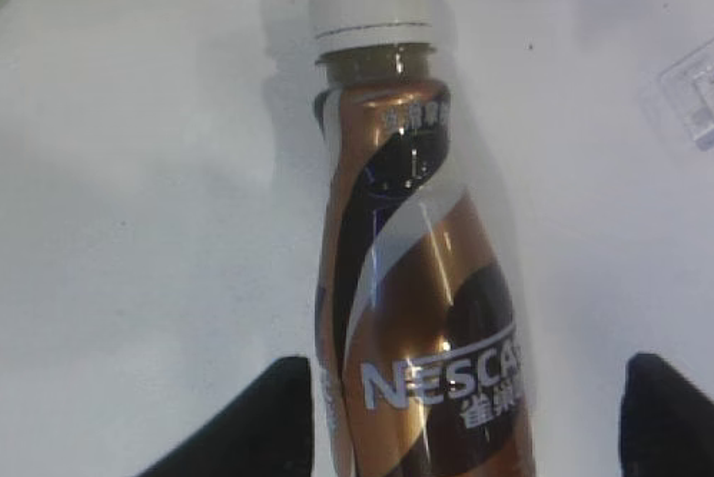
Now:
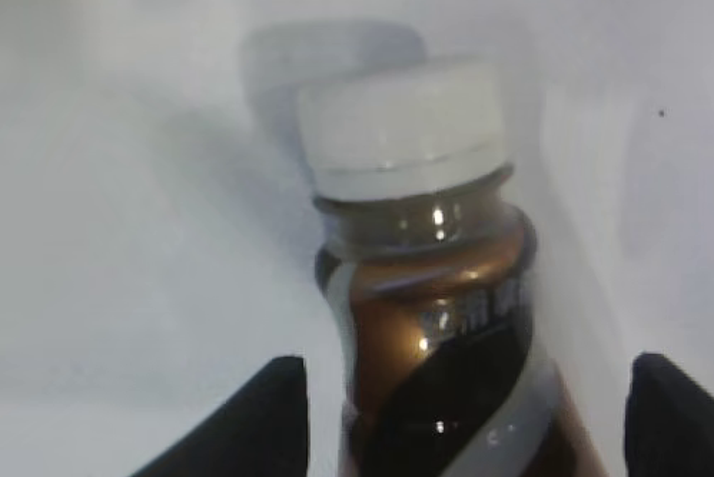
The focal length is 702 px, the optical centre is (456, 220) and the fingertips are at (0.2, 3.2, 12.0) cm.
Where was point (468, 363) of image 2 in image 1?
[409, 148]
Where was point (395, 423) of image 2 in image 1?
[365, 183]
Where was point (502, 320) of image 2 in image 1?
[430, 128]
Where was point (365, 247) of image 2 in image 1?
[347, 81]
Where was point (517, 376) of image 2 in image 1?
[438, 162]
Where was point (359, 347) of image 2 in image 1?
[343, 139]
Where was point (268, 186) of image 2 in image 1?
[271, 89]
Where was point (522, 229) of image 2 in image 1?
[440, 81]
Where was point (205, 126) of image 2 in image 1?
[235, 44]
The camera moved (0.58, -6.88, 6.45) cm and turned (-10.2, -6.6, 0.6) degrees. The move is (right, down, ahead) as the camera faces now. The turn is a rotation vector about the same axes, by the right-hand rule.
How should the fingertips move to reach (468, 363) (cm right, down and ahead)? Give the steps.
In image 1: (409, 148)
Lens distortion: small
With the camera's turn undone = (409, 148) rotated by (10.2, 6.6, -0.6) degrees = (489, 18)
Shift in y = 18 − 363 = -345 px
Pixels from centre = 18 − 220 = -202 px
Depth = (focal length × move down − pixels from centre × move ahead) ÷ shift = (702 × (-6.88) − (-202) × 6.45) ÷ (-345) = (-4829.76 − (-1302.9)) ÷ (-345) = -3526.86 ÷ (-345) = 10.2 cm
Right of the camera = (x − centre x) × depth ÷ focal length = (468 − 456) × 10.2 ÷ 702 = 0.2 cm
Down from the camera = (y − centre y) × depth ÷ focal length = (363 − 220) × 10.2 ÷ 702 = 2.1 cm
Offset = (right, down, depth) − fingertips = (0.2, 2.1, 10.2) − (0.2, 3.2, 12.0) = (0.0, -1.1, -1.8) cm
Between the fingers? maybe
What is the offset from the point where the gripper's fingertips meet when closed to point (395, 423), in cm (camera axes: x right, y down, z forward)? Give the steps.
In image 1: (365, 183)
Lens distortion: small
With the camera's turn undone = (365, 183) rotated by (10.2, 6.6, -0.6) degrees = (444, 56)
Shift in y = 56 − 423 = -367 px
Pixels from centre = 56 − 220 = -164 px
Depth = (focal length × move down − pixels from centre × move ahead) ÷ shift = (702 × (-6.88) − (-164) × 6.45) ÷ (-367) = (-4829.76 − (-1057.8)) ÷ (-367) = -3771.96 ÷ (-367) = 10.3 cm
Right of the camera = (x − centre x) × depth ÷ focal length = (395 − 456) × 10.3 ÷ 702 = -0.9 cm
Down from the camera = (y − centre y) × depth ÷ focal length = (423 − 220) × 10.3 ÷ 702 = 3.0 cm
Offset = (right, down, depth) − fingertips = (-0.9, 3.0, 10.3) − (0.2, 3.2, 12.0) = (-1.1, -0.2, -1.7) cm
Between the fingers? yes
